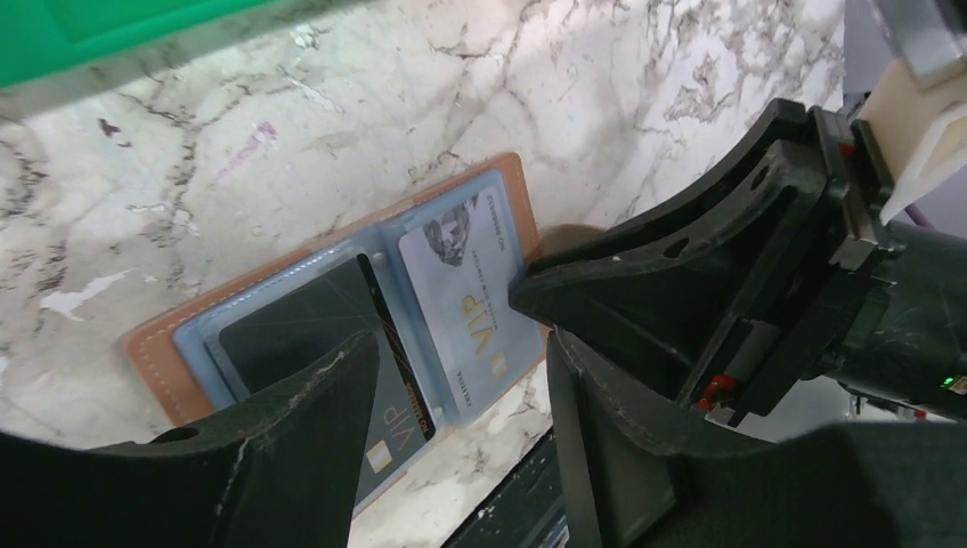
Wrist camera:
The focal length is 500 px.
With pixel x increasing to the right, is the image centre's x minus the grey credit card at [300, 325]'s x-coordinate positive or negative?
Positive.

If this photo were flipped vertically, which side would the grey credit card at [300, 325] be on, left or right?
Left.

